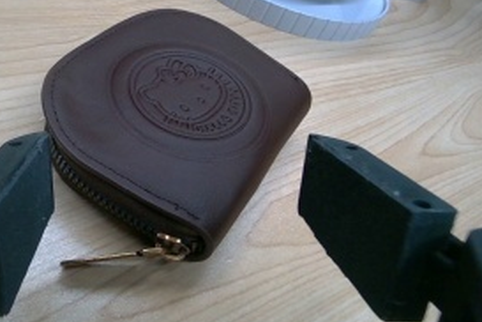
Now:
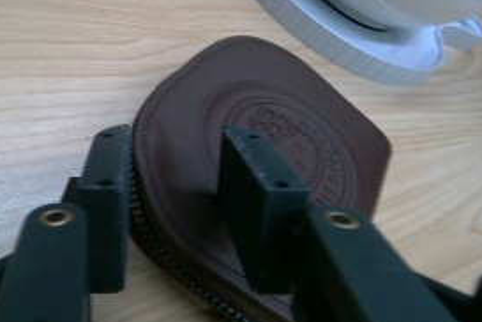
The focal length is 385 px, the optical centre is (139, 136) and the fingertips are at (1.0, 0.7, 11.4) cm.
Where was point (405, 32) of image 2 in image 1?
out of view
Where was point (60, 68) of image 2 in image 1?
[16, 68]
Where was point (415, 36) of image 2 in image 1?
out of view
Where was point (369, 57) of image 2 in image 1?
[309, 18]
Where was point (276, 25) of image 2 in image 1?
[220, 6]
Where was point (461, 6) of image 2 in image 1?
out of view
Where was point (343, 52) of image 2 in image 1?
[284, 17]
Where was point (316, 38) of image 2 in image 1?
[257, 9]
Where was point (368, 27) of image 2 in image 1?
out of view
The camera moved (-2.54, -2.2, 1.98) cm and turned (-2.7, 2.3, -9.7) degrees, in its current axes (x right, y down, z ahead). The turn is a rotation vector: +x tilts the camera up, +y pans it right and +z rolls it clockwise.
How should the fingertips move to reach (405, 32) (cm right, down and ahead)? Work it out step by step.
Same point in image 1: out of view, so can't triangulate
Depth ≈ 27.1 cm
Right of the camera ≈ 18.9 cm
Down from the camera ≈ -7.4 cm
Offset = (right, down, depth) − fingertips = (18.9, -7.4, 27.1) − (1.0, 0.7, 11.4) = (17.9, -8.1, 15.7) cm
Between the fingers? no
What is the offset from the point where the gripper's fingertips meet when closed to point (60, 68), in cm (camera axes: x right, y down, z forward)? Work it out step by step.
Same point in image 1: (16, 68)
Lens distortion: small
With the camera's turn undone = (16, 68) rotated by (2.7, -2.3, 9.7) degrees = (13, 27)
Parallax in x = 13 − 60 = -47 px
Pixels from centre = 13 − 139 = -126 px
Depth = (focal length × move right − pixels from centre × move ahead) ÷ parallax = (385 × (-2.54) − (-126) × 1.98) ÷ (-47) = (-977.9 − (-249.48)) ÷ (-47) = -728.42 ÷ (-47) = 15.5 cm
Right of the camera = (x − centre x) × depth ÷ focal length = (60 − 139) × 15.5 ÷ 385 = -3.2 cm
Down from the camera = (y − centre y) × depth ÷ focal length = (68 − 136) × 15.5 ÷ 385 = -2.7 cm
Offset = (right, down, depth) − fingertips = (-3.2, -2.7, 15.5) − (1.0, 0.7, 11.4) = (-4.2, -3.4, 4.1) cm
Between the fingers? no
